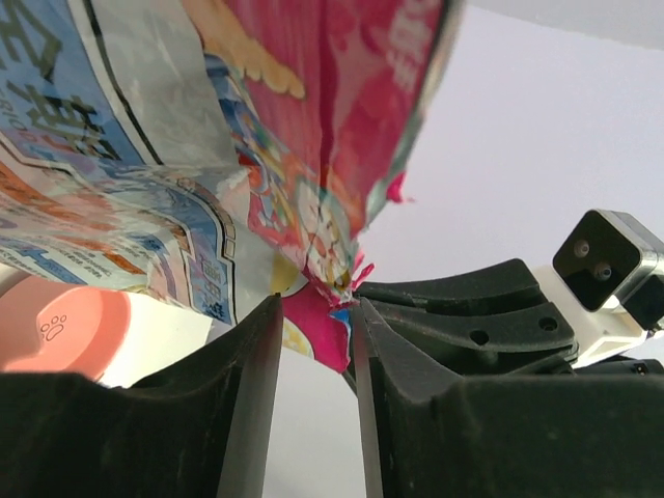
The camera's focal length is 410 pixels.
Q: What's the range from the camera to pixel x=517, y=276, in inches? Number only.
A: 8.1
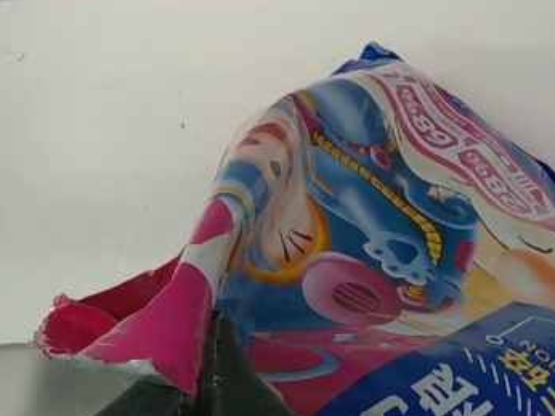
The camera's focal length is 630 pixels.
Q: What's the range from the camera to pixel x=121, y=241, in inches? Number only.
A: 21.4
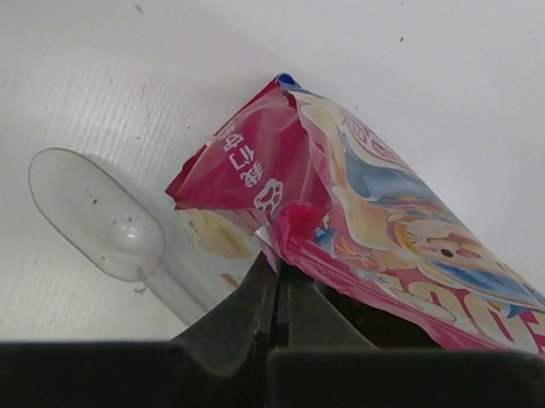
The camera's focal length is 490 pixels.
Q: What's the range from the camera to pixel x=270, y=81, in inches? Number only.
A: 16.8
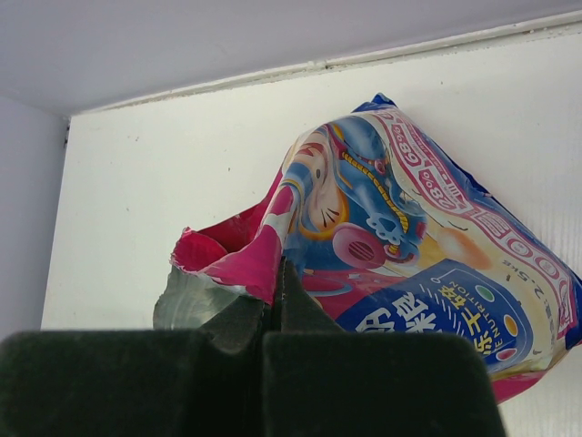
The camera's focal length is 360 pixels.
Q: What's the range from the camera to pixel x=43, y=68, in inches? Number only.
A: 23.6
